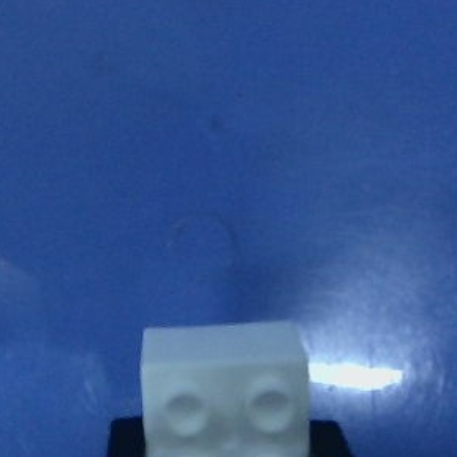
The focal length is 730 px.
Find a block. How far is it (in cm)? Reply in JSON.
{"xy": [225, 386], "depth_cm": 13.4}
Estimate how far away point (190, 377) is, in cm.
13.4
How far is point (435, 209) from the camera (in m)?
0.18
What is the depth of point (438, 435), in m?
0.19
